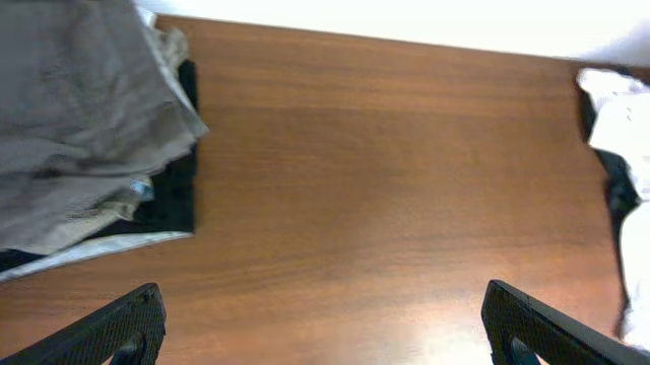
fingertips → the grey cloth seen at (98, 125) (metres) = 0.40
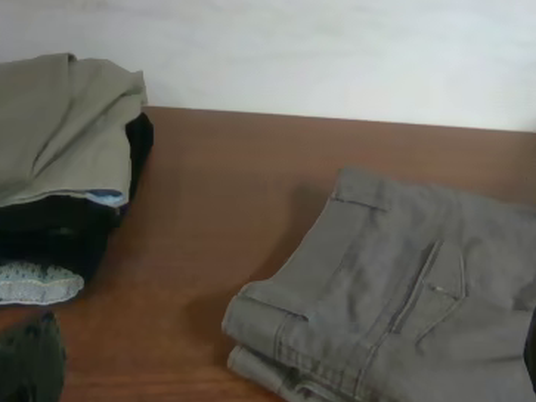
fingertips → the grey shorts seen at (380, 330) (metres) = 0.26
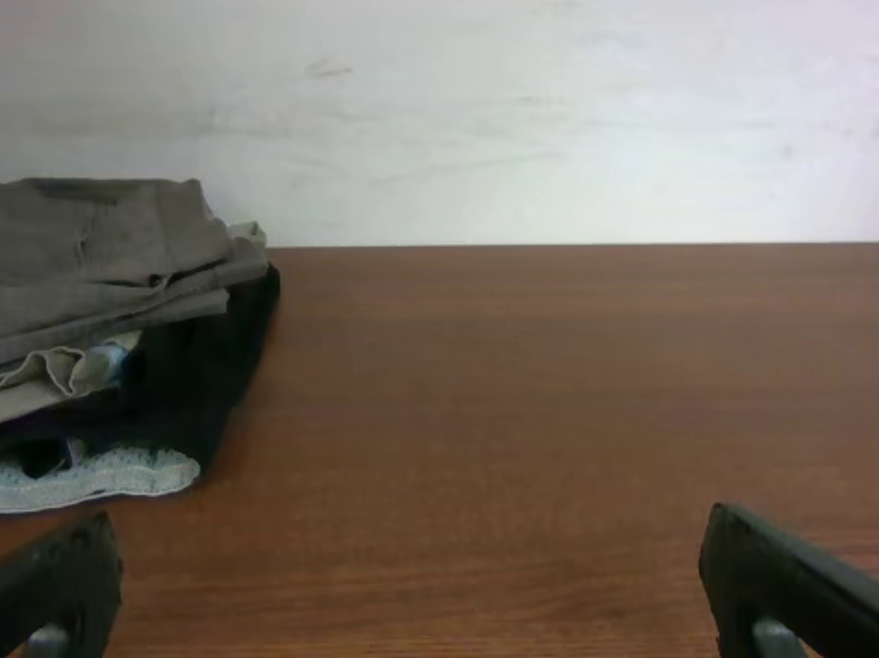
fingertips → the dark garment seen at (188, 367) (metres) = 0.30
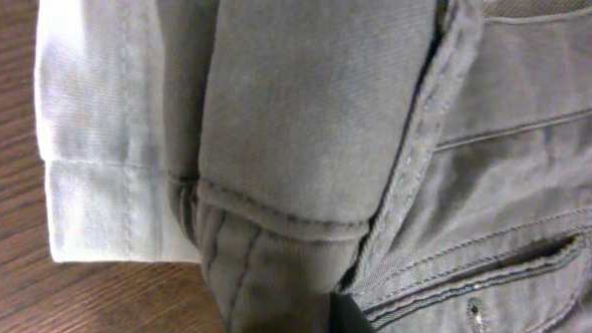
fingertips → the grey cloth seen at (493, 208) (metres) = 0.13
